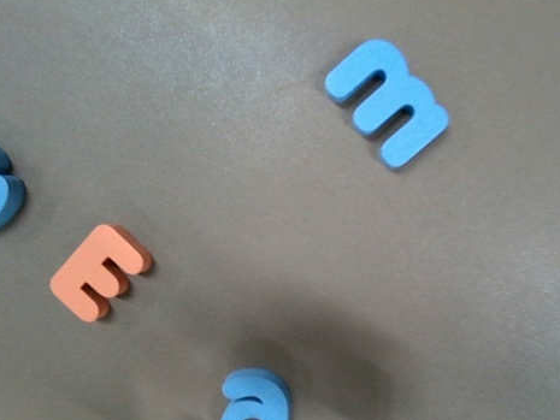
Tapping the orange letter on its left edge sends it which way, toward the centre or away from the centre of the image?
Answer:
toward the centre
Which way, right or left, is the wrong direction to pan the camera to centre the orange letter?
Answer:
right
